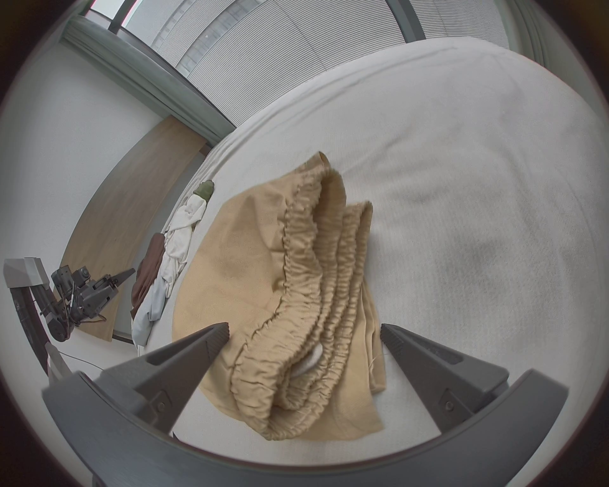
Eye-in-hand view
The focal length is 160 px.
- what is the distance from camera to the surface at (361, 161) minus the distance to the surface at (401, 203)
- 1.7 inches.
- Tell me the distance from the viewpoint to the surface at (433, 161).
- 4.3 inches.
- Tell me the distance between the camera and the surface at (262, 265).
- 5.5 inches.
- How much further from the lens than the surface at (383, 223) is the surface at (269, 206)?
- 0.8 inches.
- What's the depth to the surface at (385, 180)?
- 5.2 inches.
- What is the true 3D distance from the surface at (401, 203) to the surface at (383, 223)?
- 0.9 inches.
